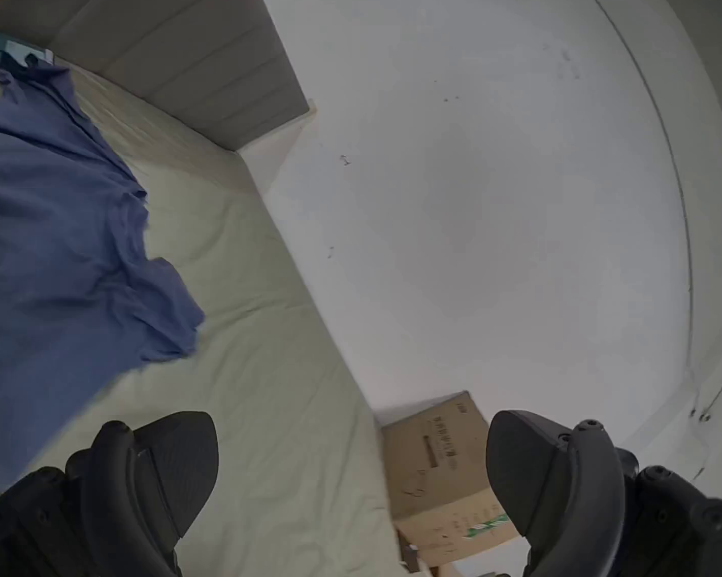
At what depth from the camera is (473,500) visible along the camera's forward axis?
0.812m

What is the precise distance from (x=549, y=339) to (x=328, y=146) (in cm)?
145.2

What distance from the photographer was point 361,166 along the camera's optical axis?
115.5 cm

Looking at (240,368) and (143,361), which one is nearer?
(143,361)

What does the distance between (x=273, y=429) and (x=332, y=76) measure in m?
1.341

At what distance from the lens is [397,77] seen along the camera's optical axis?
1067mm

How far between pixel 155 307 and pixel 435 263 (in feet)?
3.642

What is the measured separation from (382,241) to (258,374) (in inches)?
32.55

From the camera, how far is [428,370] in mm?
1347

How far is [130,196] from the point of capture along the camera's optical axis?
33.4cm

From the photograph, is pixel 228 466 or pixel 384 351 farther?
pixel 384 351

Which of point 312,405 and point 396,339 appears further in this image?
point 396,339

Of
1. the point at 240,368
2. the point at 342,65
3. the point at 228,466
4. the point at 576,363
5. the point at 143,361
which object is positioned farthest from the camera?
the point at 576,363

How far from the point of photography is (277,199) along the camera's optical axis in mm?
1174

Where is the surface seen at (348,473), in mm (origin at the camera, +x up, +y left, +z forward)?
(-524, 32, 709)

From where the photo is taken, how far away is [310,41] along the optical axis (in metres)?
1.011

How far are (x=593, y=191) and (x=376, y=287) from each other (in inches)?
50.78

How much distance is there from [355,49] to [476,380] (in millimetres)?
1716

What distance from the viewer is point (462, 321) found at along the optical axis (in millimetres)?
1298

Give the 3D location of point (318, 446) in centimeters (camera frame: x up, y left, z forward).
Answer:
(-38.9, 10.2, 63.6)

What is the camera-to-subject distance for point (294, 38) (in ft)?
3.289

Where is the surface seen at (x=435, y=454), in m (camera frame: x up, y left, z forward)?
(-0.710, -0.321, 1.079)

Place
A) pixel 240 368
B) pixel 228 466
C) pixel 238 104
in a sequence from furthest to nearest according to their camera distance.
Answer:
pixel 238 104, pixel 240 368, pixel 228 466
